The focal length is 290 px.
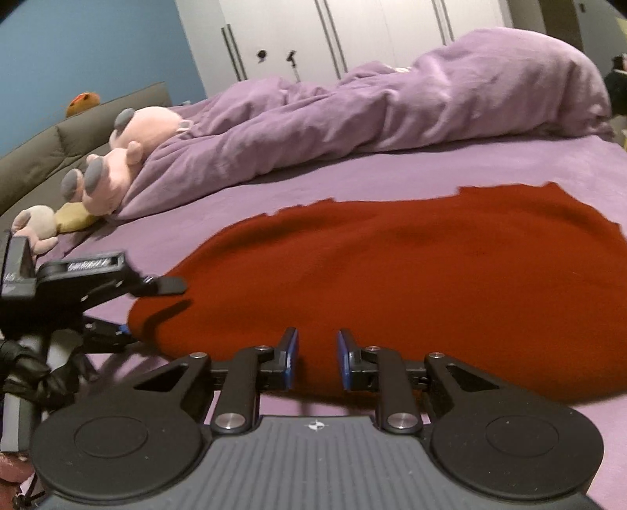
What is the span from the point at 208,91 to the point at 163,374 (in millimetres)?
2752

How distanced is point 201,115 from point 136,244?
23.51 inches

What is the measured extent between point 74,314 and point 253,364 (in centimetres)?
22.5

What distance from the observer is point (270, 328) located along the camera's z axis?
0.17 meters

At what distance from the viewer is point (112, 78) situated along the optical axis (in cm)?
133.0

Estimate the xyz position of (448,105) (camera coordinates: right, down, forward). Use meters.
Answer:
(0.239, -0.292, 0.433)

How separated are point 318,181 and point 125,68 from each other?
82.37 inches

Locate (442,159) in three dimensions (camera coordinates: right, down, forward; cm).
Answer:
(20.5, -17.5, 42.6)

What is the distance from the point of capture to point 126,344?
0.25 meters

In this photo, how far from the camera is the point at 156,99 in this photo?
56.84 inches

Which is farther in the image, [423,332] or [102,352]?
[102,352]

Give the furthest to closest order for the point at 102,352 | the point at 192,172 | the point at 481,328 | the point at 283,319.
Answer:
the point at 192,172 → the point at 102,352 → the point at 283,319 → the point at 481,328

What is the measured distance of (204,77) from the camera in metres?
2.05

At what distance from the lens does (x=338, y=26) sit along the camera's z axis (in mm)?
1518

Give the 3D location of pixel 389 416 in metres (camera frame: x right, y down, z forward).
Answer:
(0.016, 0.033, 0.058)

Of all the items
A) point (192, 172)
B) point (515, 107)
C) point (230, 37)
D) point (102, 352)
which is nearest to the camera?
point (102, 352)

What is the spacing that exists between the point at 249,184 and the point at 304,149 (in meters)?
0.14

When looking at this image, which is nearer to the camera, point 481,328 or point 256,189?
point 481,328

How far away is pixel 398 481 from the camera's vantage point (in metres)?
0.04

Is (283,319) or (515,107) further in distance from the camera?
(515,107)

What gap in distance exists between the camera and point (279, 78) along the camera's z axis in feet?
2.57

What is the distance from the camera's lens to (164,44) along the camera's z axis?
5.352 feet

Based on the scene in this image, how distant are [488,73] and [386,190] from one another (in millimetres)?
333
